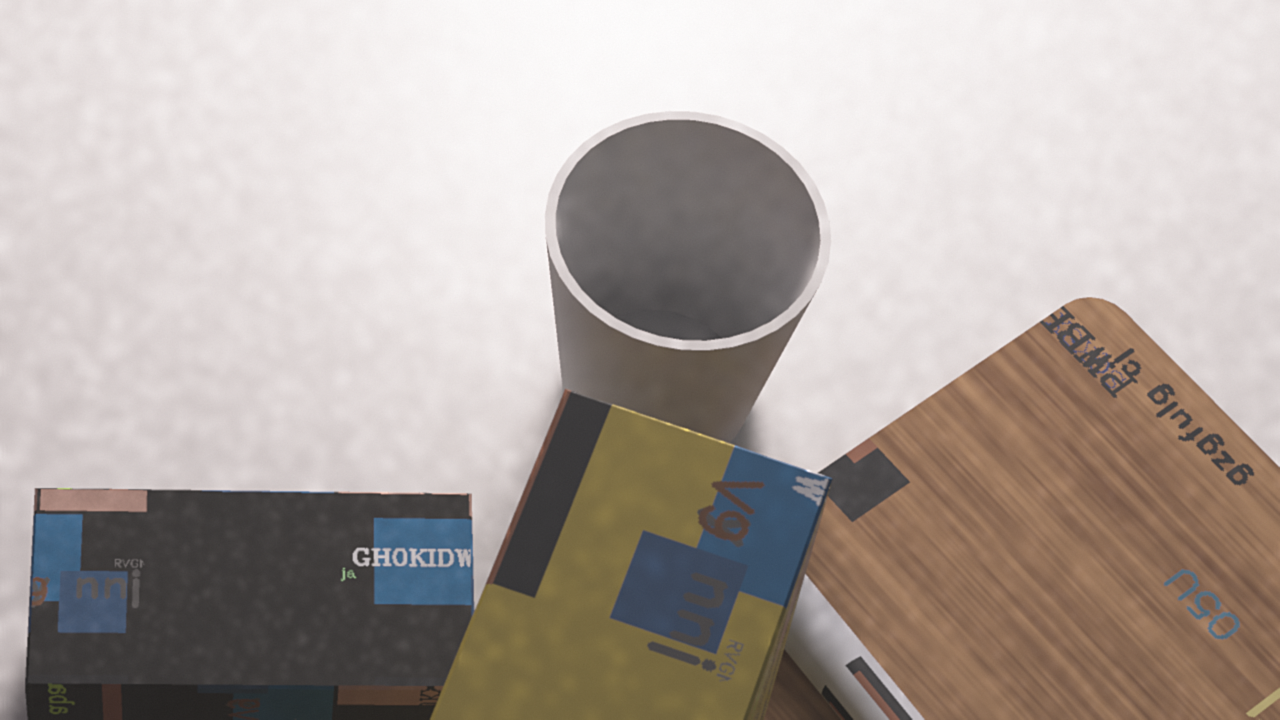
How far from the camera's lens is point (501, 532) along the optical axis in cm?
108.2

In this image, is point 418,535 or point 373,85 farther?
point 373,85

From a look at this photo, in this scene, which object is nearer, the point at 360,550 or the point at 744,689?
the point at 744,689

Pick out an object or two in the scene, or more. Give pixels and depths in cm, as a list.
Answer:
- box (245, 603): 97.2 cm

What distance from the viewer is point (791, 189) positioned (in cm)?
106.0

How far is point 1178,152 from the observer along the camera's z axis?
118.0 centimetres

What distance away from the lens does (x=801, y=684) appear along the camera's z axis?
1.063 metres

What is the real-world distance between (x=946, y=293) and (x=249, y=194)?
0.216 metres

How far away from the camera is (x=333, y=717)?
0.976 m

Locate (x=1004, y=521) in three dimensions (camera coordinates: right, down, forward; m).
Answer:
(0.108, 0.048, 1.099)

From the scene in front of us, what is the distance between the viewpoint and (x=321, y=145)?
1.148 meters

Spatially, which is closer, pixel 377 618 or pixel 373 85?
pixel 377 618

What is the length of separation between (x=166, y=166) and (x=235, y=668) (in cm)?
22.8

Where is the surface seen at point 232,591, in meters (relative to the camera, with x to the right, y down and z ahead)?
(-0.107, 0.061, 0.974)

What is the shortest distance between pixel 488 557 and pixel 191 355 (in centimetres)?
11.0

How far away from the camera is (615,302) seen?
111.5 centimetres

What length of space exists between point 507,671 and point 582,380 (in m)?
0.332

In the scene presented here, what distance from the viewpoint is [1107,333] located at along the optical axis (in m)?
1.138
